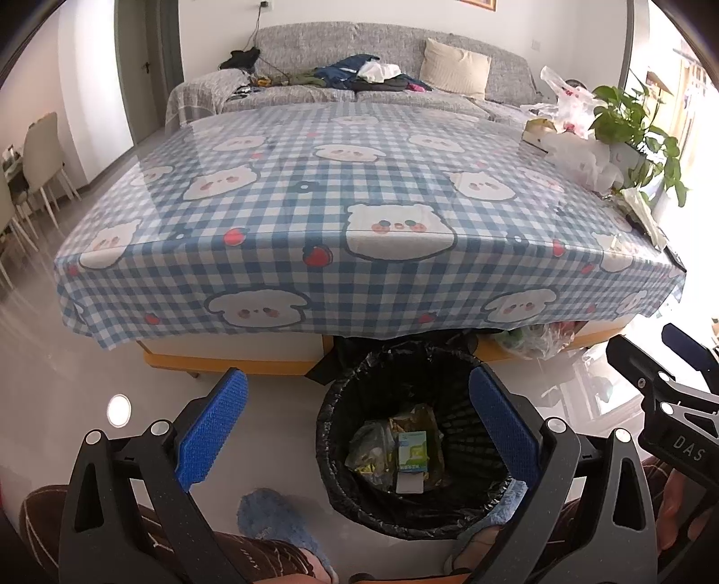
> Say the depth of the small green-and-white carton located at (412, 452). [millimeters]
About 411mm.
> Depth check: which is nearer the camera, the point at (190, 233) or the black bag located at (324, 431)?
The point at (190, 233).
> What's nearer the camera in this picture, the point at (414, 60) or the point at (517, 247)?
The point at (517, 247).
> Tell me the distance from the camera to the point at (158, 341). [millimeters]
About 418mm.
